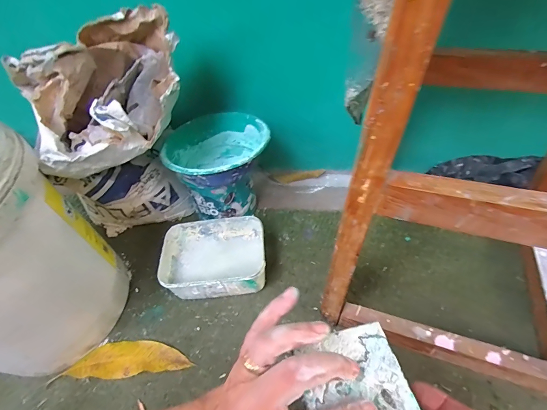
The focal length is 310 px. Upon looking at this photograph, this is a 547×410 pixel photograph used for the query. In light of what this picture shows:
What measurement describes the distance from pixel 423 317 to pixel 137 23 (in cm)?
69.2

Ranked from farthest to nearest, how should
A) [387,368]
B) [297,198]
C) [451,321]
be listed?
[297,198]
[451,321]
[387,368]

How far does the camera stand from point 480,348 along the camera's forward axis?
0.468 metres

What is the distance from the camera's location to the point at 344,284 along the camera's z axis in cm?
45.4

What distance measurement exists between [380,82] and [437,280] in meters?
0.493

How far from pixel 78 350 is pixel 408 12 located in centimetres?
69.4

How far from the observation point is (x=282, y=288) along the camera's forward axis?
62.7cm

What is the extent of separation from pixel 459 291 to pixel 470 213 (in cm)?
37.2

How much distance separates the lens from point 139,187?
628mm

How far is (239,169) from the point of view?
549 mm

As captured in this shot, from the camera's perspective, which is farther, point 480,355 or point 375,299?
point 375,299

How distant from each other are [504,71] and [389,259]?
0.365 m

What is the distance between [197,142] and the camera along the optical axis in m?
0.662

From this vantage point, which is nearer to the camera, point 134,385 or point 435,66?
point 435,66

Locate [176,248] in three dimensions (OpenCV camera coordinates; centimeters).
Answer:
(-20.6, 9.2, 65.5)

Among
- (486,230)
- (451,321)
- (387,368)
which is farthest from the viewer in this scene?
(451,321)

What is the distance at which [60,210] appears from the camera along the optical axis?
0.474 metres

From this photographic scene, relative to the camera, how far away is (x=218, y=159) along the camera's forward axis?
2.108 feet

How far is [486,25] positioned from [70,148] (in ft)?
2.518

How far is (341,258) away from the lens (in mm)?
408

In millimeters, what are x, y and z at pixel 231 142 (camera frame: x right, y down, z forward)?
(-91, -136, 678)

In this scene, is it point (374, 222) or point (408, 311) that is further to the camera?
point (374, 222)

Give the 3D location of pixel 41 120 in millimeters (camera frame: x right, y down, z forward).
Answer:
(-313, -114, 418)
